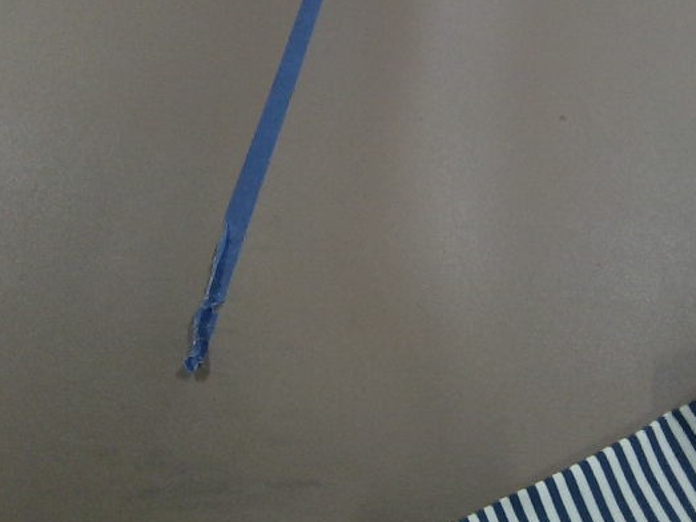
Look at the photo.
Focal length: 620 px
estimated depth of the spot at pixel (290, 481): 19 cm
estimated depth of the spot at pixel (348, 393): 20 cm
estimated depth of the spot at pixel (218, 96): 27 cm
